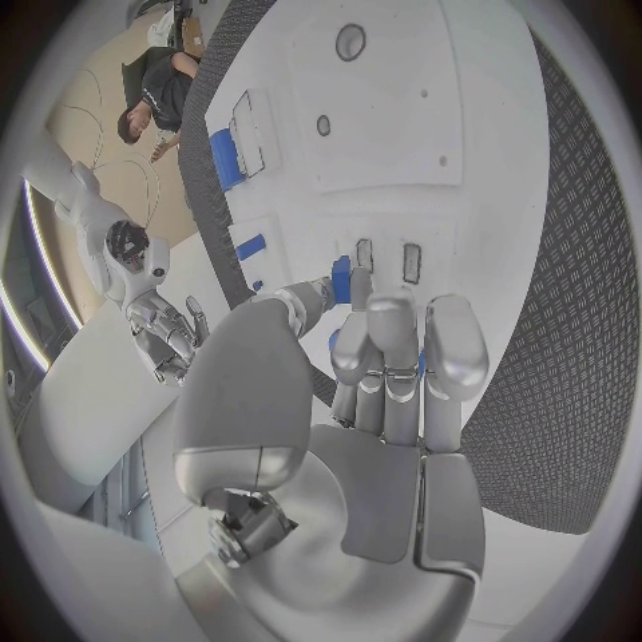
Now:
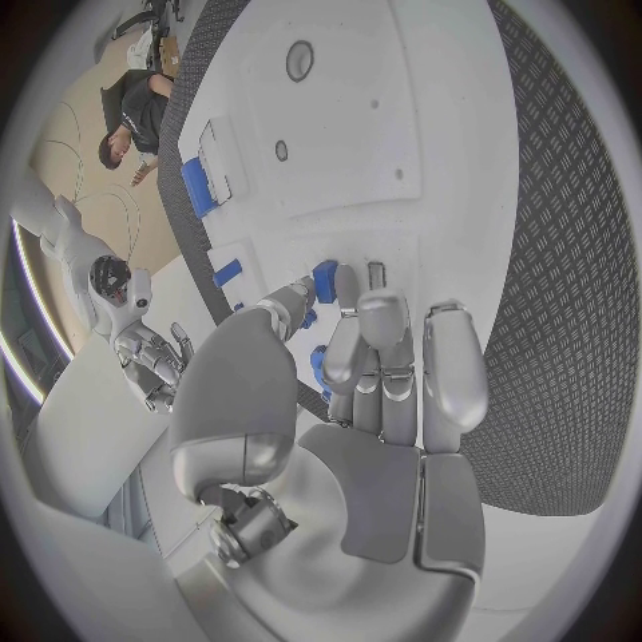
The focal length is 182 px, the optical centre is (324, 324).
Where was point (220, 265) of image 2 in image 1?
[242, 240]
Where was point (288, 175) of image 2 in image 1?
[327, 151]
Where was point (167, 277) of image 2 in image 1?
[184, 253]
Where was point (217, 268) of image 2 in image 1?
[238, 243]
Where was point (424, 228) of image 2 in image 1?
[462, 216]
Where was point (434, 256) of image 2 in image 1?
[468, 244]
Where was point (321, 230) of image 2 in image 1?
[357, 209]
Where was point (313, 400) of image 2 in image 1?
[324, 387]
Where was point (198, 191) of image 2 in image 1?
[226, 163]
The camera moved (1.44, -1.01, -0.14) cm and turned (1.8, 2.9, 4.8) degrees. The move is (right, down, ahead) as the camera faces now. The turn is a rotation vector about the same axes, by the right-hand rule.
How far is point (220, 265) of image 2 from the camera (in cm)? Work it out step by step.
Match in image 1: (242, 240)
Lens distortion: too large to triangulate
Depth ≈ 25.5 cm
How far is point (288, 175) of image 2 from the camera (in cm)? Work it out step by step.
Match in image 1: (327, 151)
Lens distortion: too large to triangulate
Depth ≈ 11.0 cm
